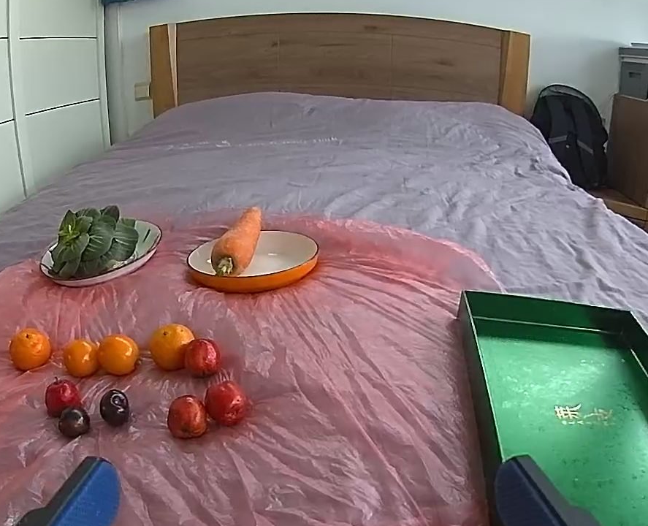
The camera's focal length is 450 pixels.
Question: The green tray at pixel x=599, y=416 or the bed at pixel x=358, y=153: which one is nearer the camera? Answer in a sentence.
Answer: The green tray is the nearer one.

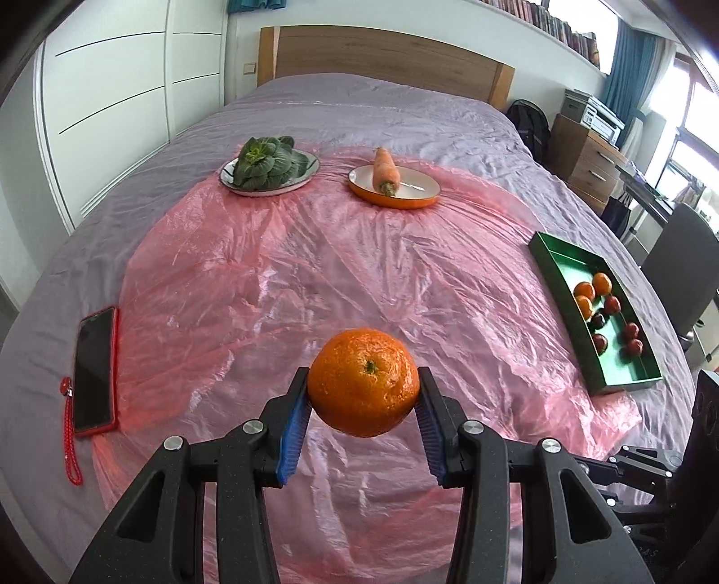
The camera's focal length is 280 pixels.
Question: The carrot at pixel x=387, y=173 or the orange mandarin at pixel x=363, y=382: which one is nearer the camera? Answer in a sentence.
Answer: The orange mandarin is the nearer one.

